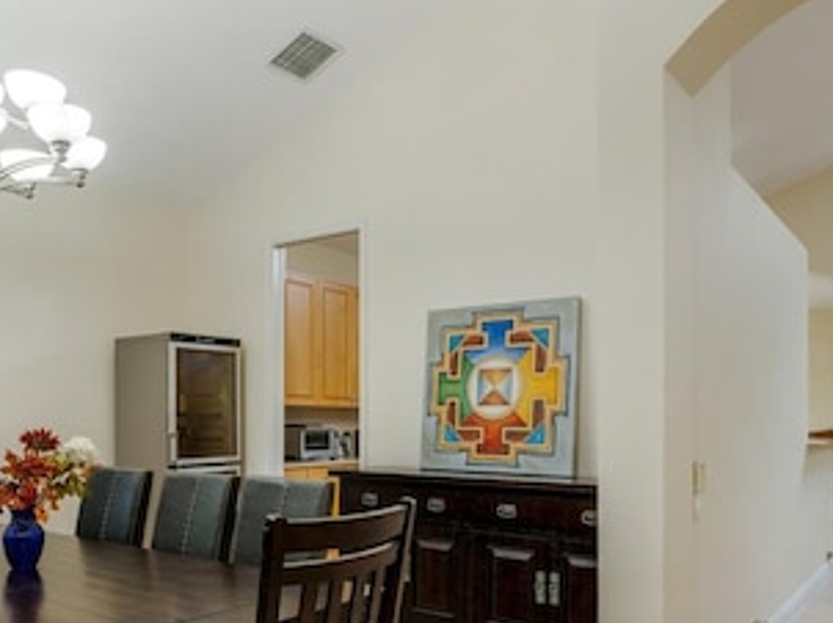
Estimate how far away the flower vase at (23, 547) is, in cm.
246.5
